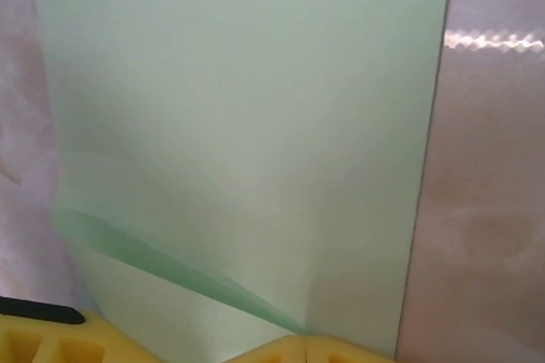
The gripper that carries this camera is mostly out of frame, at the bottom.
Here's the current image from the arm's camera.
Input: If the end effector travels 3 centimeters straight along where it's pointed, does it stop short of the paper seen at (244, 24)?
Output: Nope
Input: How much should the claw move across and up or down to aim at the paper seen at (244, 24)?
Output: Left: 1.1 centimeters and up: 6.0 centimeters
